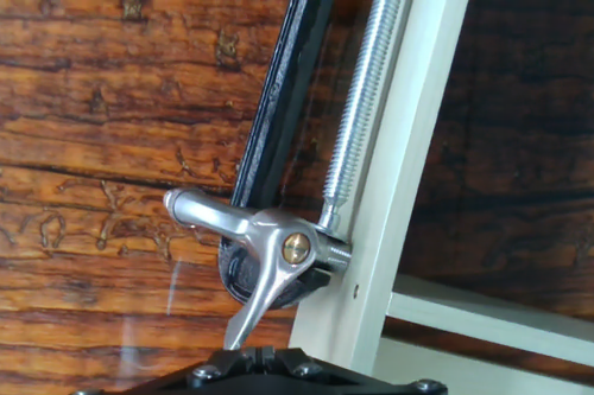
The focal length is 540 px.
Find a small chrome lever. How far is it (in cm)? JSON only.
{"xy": [284, 241], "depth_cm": 24.4}
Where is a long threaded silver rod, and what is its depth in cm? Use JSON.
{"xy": [366, 88], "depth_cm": 30.4}
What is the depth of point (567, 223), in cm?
44.2
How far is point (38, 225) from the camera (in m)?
0.410
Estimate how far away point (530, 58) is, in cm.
43.6
